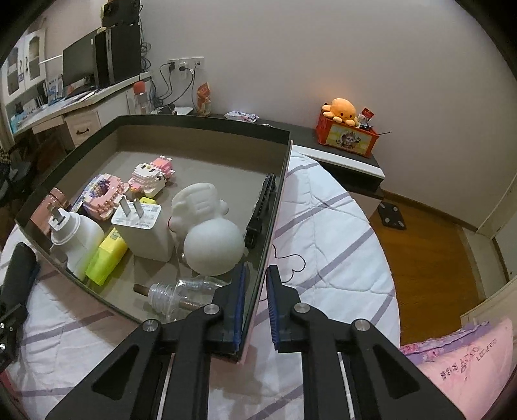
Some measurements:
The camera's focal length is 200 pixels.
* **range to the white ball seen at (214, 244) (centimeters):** 13.1
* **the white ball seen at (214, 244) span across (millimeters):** 45
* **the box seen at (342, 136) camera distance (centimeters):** 92.9
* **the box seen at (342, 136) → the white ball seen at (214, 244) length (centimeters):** 105.1
